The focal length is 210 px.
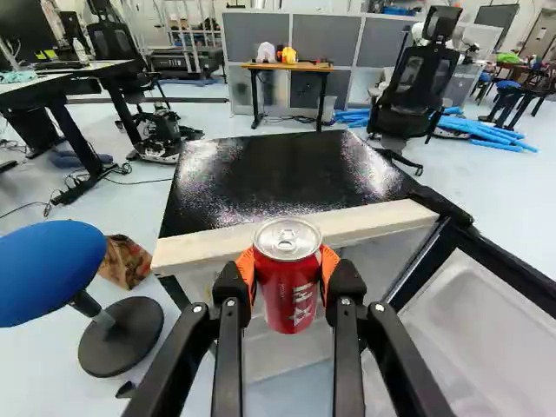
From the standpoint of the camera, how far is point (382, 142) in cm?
198.8

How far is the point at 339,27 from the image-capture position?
2.408m

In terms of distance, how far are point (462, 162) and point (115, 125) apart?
4.283 m

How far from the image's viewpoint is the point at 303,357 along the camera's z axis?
0.801m

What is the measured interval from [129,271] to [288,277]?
3.813 feet

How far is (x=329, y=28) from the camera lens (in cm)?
241.2

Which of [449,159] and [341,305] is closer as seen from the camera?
[341,305]

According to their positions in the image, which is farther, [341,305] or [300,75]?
[300,75]

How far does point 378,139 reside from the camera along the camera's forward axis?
8.503ft

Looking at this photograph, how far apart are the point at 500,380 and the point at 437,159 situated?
8.297 ft

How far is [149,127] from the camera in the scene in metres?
2.214

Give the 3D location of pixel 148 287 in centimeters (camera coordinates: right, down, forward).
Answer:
(-70.6, 36.1, 105.2)

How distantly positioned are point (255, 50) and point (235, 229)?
313.2 centimetres

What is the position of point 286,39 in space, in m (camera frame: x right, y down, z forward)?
(-0.004, -2.162, 2.496)

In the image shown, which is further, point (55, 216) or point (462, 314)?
point (55, 216)

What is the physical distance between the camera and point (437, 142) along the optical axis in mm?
2603

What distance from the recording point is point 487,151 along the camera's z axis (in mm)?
2457

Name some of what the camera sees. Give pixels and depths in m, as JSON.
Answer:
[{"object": "red can", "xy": [287, 299], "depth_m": 0.178}, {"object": "black office chair", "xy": [417, 78], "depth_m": 1.449}, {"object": "small wooden table", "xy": [288, 66], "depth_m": 2.214}]
